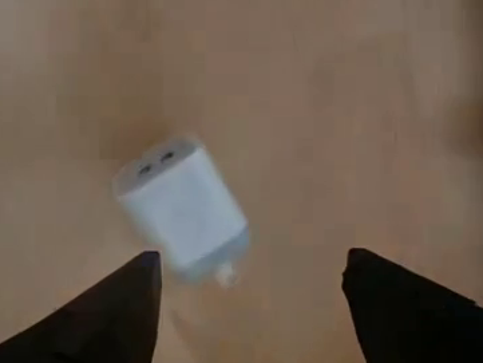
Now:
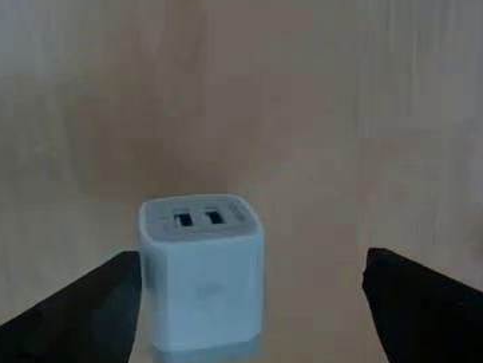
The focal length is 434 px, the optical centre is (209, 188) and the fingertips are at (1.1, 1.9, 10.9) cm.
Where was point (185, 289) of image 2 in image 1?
[168, 218]
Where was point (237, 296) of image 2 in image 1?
[207, 203]
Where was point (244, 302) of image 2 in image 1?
[215, 205]
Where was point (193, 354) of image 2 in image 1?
[204, 262]
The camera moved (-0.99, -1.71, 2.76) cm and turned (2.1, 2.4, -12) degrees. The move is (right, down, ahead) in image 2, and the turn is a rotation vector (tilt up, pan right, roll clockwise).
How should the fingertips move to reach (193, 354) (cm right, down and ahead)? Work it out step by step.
Match in image 1: (204, 262)
Lens distortion: small
With the camera's turn undone = (204, 262) rotated by (-2.1, -2.4, 12) degrees = (169, 274)
Shift in y = 274 - 354 = -80 px
Pixels from centre = 274 - 188 = 86 px
Depth = (focal length × move down - pixels from centre × move ahead) / shift = (434 × (-1.71) - 86 × 2.76) / (-80) = (-742.14 - 237.36) / (-80) = -979.5 / (-80) = 12.2 cm
Right of the camera = (x - centre x) × depth / focal length = (193 - 209) × 12.2 / 434 = -0.4 cm
Down from the camera = (y - centre y) × depth / focal length = (354 - 188) × 12.2 / 434 = 4.7 cm
From the fingertips = (right, down, depth) - fingertips = (-0.4, 4.7, 12.2) - (1.1, 1.9, 10.9) = (-1.5, 2.8, 1.3) cm
If I closed now, would that point be between the fingertips? no
